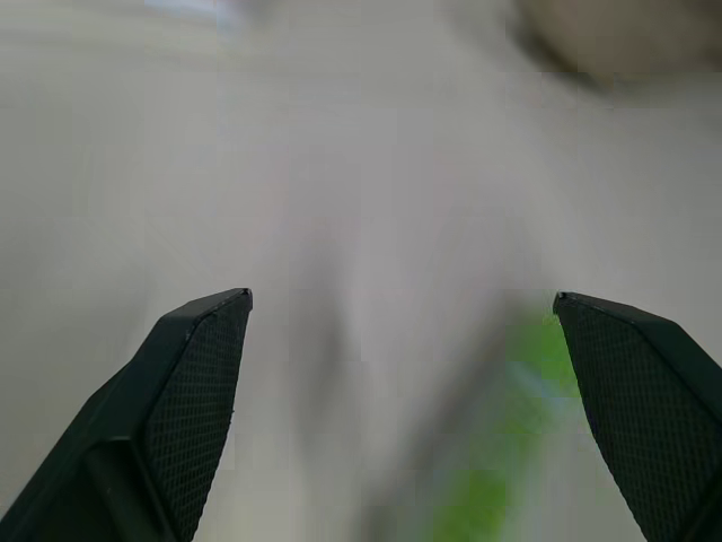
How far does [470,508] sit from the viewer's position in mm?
130

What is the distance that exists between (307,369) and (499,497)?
0.232ft

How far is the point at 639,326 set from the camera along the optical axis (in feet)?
0.24

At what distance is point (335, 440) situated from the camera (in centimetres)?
14.0

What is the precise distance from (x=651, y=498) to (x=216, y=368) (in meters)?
0.07

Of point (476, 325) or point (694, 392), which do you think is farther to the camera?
point (476, 325)

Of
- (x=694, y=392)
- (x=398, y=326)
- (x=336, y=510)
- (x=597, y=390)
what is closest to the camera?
(x=694, y=392)

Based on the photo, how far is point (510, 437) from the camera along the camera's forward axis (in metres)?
0.14

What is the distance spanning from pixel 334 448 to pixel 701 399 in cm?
10.2

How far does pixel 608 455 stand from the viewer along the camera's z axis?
8.0 cm

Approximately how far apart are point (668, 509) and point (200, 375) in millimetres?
73

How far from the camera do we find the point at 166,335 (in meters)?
0.07

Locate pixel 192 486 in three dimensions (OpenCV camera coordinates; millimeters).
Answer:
(-25, 33, 68)

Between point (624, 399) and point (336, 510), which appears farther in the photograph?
point (336, 510)

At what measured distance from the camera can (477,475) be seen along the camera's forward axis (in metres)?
0.14

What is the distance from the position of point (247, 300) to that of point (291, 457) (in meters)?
0.06

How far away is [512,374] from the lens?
16.0 cm

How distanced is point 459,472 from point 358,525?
3.5 cm

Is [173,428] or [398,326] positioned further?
[398,326]

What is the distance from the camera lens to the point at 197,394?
0.233ft

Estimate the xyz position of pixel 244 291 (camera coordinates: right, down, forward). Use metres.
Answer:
(-0.025, 0.005, 0.101)

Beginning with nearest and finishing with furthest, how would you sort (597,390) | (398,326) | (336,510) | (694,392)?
1. (694,392)
2. (597,390)
3. (336,510)
4. (398,326)

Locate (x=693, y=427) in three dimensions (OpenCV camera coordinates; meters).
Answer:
(0.046, 0.021, 0.060)
